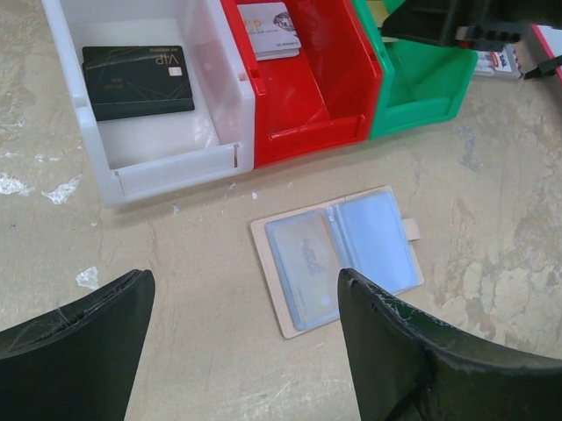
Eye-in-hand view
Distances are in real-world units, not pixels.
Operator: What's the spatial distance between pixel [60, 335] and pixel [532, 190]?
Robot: ~54 centimetres
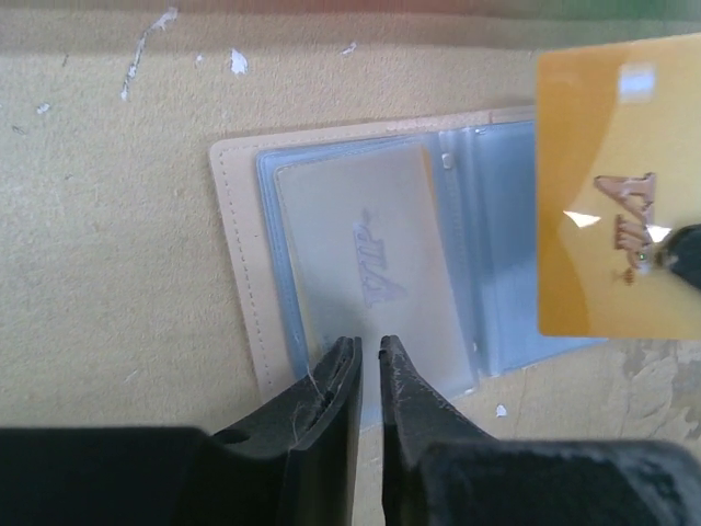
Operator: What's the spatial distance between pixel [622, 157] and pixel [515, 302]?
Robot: ~7 centimetres
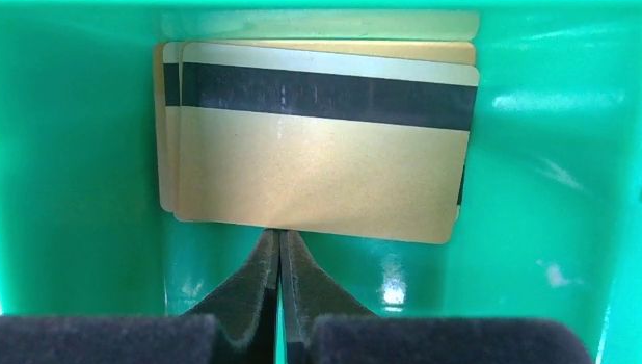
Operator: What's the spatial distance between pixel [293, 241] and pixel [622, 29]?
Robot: ~9 centimetres
